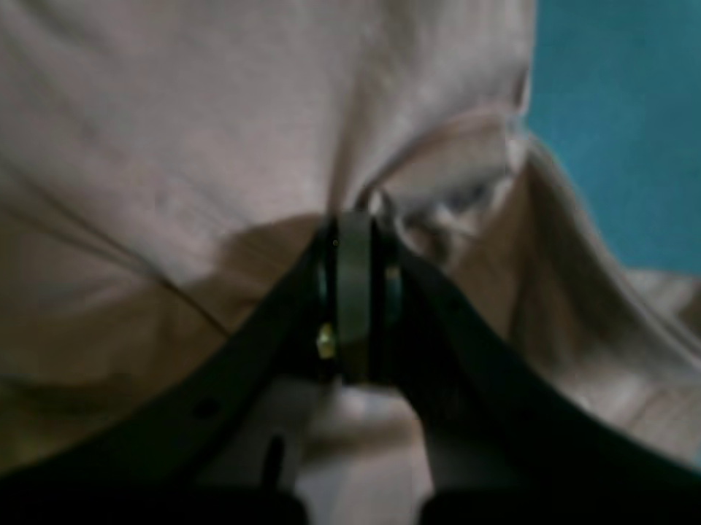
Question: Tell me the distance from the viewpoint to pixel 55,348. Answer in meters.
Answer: 0.128m or so.

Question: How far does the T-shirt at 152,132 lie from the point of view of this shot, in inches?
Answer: About 4.5in.

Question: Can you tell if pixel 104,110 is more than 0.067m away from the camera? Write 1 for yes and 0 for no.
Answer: 1

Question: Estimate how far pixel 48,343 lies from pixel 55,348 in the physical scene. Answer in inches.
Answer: The distance is about 0.1in.

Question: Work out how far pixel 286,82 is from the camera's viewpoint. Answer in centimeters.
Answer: The camera is 11.0cm from pixel 286,82.

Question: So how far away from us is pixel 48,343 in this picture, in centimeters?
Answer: The depth is 12.7cm.

